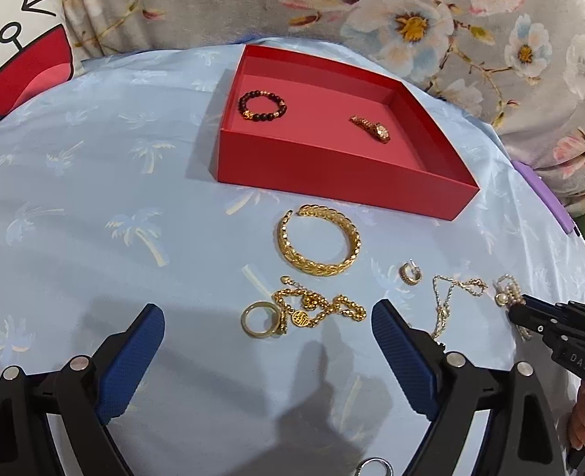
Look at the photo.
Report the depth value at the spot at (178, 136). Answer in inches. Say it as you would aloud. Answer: Nine inches
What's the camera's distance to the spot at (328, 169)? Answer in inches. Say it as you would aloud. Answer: Eight inches
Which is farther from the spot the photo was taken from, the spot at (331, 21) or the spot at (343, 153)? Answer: The spot at (331, 21)
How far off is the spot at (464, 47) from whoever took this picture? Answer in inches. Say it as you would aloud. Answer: Fifteen inches
